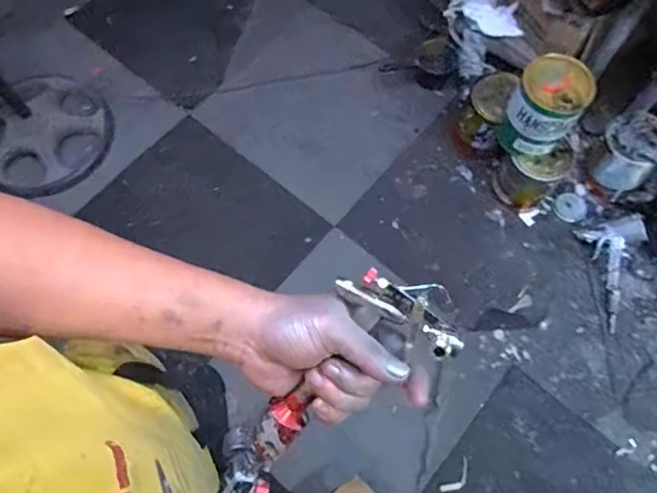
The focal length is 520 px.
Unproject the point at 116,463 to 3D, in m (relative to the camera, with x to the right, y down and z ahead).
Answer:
(-0.114, 0.116, 0.278)

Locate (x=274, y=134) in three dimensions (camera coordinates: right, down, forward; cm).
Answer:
(-16.8, -34.5, 160.7)

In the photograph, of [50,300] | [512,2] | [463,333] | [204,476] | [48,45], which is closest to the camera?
[50,300]

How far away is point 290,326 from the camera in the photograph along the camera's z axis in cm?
35.3

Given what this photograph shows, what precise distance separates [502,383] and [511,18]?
1.060 m

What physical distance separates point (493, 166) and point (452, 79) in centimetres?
32.8

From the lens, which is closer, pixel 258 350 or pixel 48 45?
pixel 258 350

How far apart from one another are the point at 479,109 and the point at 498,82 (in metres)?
0.092

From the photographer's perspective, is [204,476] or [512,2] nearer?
[204,476]

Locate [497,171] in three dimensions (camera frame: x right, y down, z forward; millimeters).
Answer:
(501, -220, 1538)

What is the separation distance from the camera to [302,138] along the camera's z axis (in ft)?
5.300

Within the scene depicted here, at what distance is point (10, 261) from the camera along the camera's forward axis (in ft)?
1.079

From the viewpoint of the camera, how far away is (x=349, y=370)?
36.5 cm

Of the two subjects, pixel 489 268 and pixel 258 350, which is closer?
pixel 258 350

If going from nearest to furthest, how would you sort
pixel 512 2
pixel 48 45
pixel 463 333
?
pixel 463 333, pixel 512 2, pixel 48 45

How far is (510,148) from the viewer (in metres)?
1.361

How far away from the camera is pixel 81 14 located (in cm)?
182.2

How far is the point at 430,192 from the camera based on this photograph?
1.555m

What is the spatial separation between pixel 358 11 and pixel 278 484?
150.6 cm

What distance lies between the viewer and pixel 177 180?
5.219ft

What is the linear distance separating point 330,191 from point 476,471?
84.2 centimetres

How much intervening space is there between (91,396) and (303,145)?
1338 mm

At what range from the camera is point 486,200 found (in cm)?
153.9
